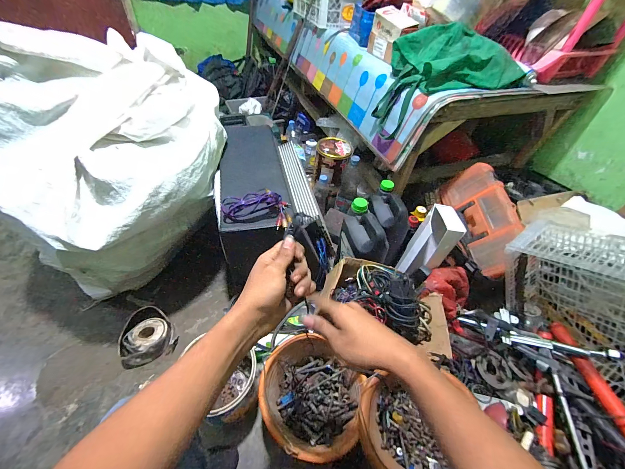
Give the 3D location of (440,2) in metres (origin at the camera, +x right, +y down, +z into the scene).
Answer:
(0.405, -0.733, 0.832)

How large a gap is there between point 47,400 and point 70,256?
42.4cm

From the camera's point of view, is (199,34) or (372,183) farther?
(199,34)

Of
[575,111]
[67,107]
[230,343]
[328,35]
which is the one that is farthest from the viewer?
[328,35]

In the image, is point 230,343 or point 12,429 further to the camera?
point 12,429

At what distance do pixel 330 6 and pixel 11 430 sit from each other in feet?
5.897

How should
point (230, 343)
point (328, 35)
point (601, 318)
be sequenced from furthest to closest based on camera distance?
point (328, 35) → point (601, 318) → point (230, 343)

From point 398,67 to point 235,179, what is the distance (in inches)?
24.54

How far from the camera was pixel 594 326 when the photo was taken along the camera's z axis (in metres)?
0.752

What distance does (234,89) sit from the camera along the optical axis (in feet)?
5.940

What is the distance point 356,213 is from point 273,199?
0.310 metres

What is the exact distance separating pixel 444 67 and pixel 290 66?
1.001 m

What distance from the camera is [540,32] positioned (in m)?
0.862

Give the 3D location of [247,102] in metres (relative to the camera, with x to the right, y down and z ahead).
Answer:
(-0.414, -0.841, 1.683)

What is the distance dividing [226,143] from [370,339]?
0.744 m

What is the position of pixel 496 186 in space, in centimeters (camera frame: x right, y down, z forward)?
(61.8, -16.2, 88.1)

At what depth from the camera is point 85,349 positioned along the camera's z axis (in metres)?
0.790

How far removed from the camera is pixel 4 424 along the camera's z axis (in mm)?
659

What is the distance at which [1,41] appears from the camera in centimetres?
52.7

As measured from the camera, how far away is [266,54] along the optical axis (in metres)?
1.851

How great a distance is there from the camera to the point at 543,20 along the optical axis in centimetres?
85.6

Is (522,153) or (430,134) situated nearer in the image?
(430,134)

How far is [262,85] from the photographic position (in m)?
1.723
